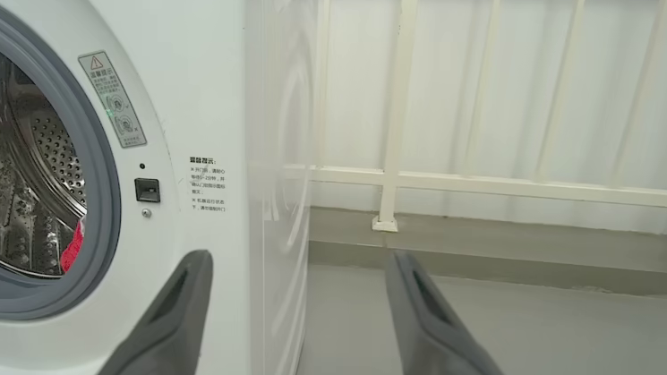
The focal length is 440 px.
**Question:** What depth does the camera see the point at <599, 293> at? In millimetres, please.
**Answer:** Roughly 1200 mm.

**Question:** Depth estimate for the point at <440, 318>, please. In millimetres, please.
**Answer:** Roughly 90 mm.

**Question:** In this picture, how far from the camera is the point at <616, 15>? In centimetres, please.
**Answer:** Roughly 121.4 cm.

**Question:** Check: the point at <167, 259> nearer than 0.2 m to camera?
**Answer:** Nope.

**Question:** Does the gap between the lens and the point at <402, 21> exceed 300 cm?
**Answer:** Nope.

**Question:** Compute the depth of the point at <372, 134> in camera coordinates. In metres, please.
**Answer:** Roughly 1.372 m.

